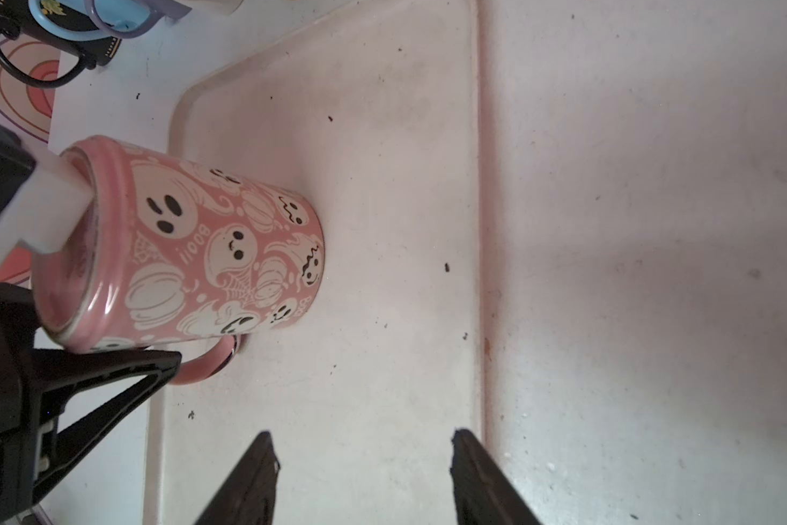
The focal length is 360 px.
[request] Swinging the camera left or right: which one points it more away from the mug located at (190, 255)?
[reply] Right
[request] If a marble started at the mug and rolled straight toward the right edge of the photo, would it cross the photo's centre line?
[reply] Yes
